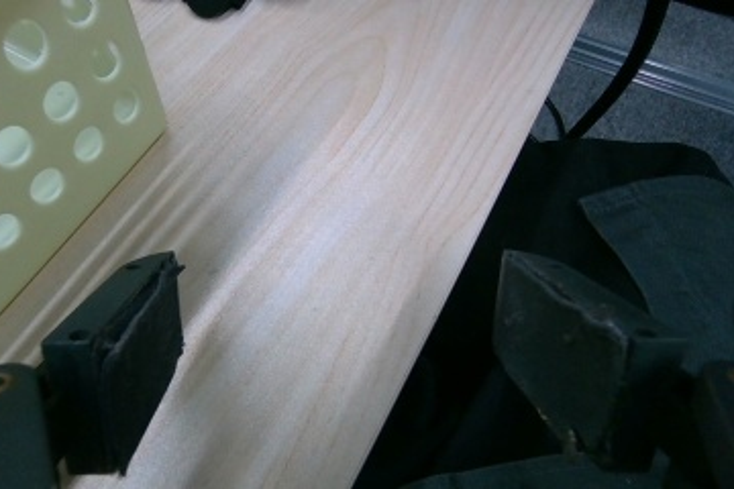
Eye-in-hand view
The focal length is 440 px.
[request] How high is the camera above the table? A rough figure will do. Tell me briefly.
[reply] The camera is 113 mm above the table.
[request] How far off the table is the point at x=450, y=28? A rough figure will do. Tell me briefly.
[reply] Measured up from the table, the point at x=450, y=28 is at 0 mm.
